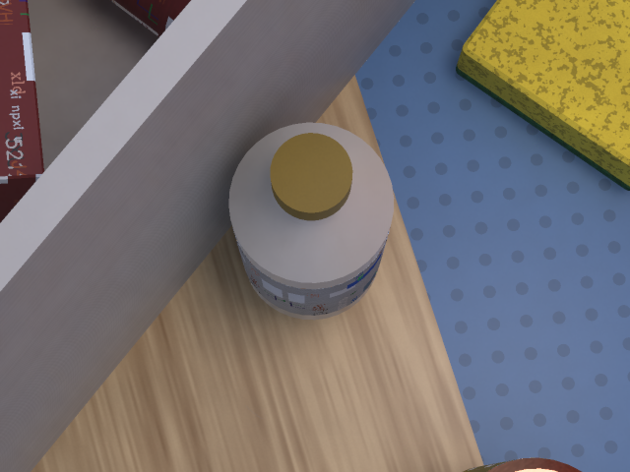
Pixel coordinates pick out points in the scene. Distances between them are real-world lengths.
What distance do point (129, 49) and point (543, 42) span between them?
20.1 cm

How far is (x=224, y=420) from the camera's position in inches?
22.71

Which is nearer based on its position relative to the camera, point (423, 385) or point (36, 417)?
point (36, 417)

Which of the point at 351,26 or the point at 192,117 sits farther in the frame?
the point at 351,26

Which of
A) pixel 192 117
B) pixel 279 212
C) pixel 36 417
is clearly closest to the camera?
pixel 192 117

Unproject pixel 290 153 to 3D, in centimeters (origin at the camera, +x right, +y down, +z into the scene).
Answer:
(-0.9, -3.0, 45.0)

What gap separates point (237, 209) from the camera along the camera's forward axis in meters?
0.487

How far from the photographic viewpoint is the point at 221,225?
0.577 m

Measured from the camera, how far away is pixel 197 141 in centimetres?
44.4

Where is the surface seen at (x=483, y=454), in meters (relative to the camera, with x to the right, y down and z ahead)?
(0.078, 0.101, 0.574)

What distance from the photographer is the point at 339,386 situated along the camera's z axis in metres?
0.580

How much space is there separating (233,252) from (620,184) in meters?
0.189

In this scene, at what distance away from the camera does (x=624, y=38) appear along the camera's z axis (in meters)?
0.582

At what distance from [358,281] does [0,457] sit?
16.4cm

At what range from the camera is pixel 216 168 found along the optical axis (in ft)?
1.623

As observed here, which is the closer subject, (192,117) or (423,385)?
(192,117)

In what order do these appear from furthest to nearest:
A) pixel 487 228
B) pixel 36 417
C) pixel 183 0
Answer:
pixel 487 228 → pixel 183 0 → pixel 36 417

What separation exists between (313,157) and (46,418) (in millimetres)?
174

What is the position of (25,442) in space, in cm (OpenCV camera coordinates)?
(-12.2, 8.8, 52.4)

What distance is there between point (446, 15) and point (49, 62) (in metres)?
0.198

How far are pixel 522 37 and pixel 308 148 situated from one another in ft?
0.578

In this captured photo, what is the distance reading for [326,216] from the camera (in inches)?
17.98

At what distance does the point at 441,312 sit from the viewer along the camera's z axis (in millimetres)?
588
